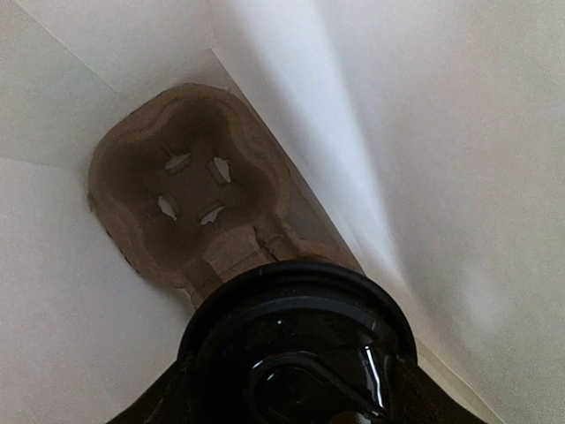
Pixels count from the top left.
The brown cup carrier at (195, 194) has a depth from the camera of 20.2 cm.
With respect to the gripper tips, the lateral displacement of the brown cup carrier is 6.6 cm left.
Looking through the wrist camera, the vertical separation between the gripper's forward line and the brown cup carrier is 1.6 cm up.
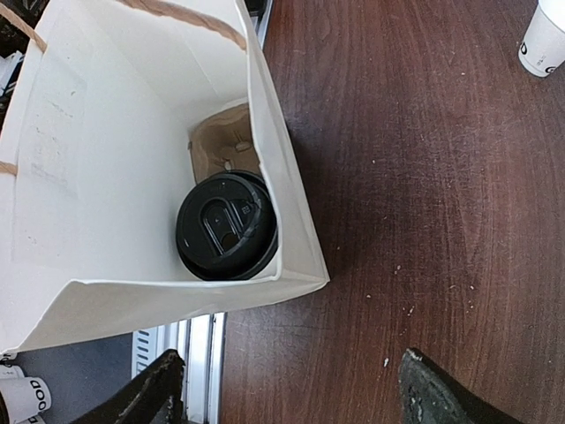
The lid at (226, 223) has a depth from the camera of 20.9 cm.
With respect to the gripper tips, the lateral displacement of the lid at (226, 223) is 4.5 cm left.
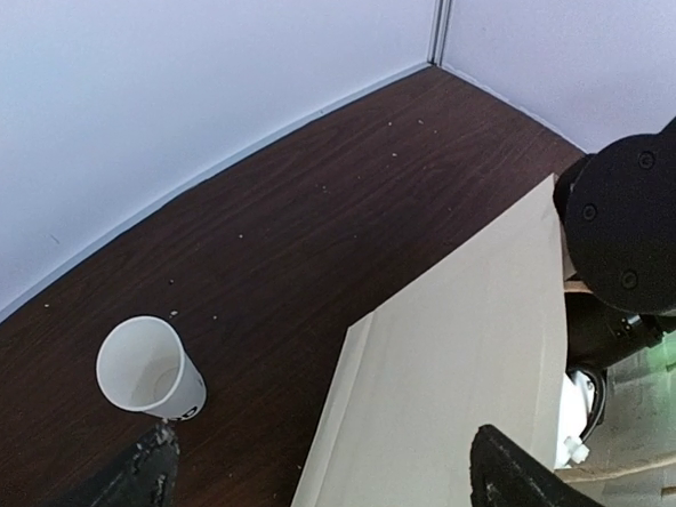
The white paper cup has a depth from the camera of 37.2 cm.
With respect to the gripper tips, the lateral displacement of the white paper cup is 18.8 cm left.
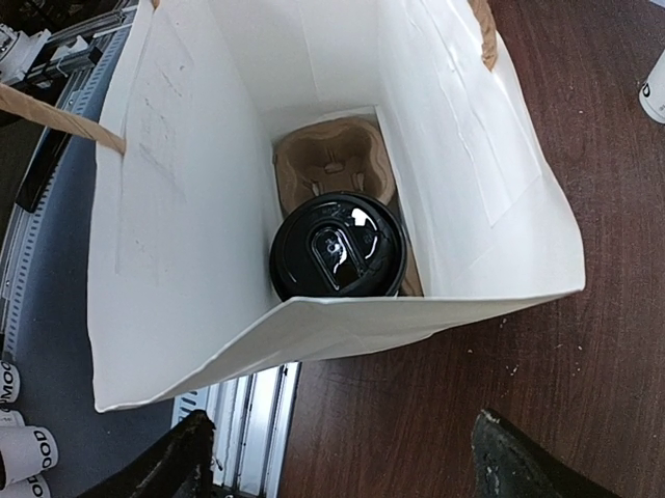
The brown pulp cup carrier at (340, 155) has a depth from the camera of 35.0 cm.
